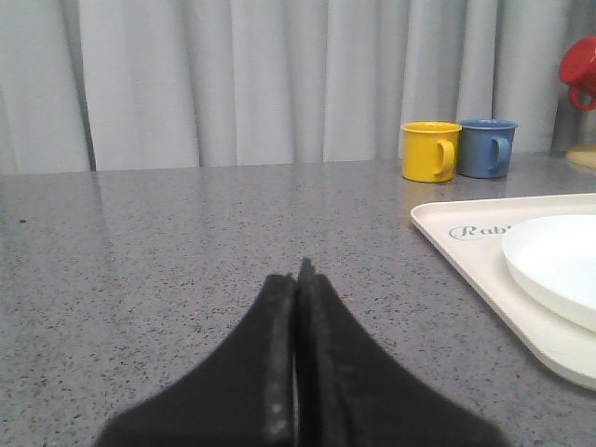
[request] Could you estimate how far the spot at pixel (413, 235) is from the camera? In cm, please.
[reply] 42.9 centimetres
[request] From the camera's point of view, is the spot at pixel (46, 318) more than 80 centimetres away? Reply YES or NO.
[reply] NO
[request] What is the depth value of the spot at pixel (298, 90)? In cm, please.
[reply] 69.1 centimetres
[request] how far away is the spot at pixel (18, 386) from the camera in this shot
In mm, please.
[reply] 247 millimetres
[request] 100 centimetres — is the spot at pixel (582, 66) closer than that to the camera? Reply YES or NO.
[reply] YES
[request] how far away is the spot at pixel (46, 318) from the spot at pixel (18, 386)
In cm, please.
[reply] 7.0 centimetres
